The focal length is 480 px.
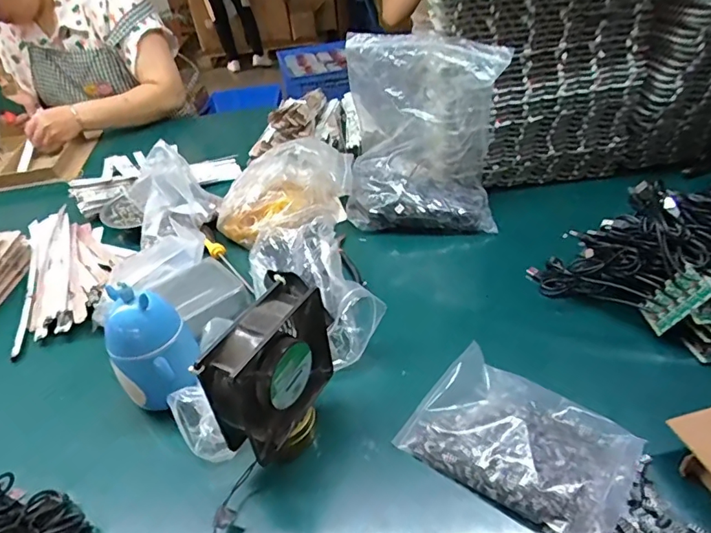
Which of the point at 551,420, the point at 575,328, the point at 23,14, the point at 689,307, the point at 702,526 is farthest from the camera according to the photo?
the point at 23,14

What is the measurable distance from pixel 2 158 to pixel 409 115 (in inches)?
37.75

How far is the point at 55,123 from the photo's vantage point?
1088 millimetres

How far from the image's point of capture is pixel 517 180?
832 mm

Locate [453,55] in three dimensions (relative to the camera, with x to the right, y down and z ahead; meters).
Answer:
(0.141, -0.304, 0.686)

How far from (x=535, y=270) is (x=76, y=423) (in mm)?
587

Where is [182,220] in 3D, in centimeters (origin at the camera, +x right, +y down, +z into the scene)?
(-27.7, -7.3, 76.4)

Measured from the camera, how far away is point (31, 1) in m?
1.14

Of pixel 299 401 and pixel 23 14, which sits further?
pixel 23 14

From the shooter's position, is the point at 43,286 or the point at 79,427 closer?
the point at 79,427

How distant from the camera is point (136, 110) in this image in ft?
3.95

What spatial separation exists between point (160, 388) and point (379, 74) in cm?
54.4

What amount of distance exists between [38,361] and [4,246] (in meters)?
0.25

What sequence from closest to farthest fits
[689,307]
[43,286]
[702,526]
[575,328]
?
1. [702,526]
2. [689,307]
3. [575,328]
4. [43,286]

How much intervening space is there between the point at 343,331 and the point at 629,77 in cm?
58.8

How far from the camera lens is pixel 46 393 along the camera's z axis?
55.9 centimetres

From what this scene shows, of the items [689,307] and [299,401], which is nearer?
[299,401]

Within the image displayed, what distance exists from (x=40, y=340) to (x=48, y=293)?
0.265ft

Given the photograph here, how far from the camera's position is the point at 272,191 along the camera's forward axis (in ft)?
2.48

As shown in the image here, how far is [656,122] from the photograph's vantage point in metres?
0.77

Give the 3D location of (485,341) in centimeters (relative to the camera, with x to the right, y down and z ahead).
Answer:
(16.8, 9.6, 61.4)

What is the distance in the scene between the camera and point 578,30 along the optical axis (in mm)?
734

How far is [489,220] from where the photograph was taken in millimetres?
740
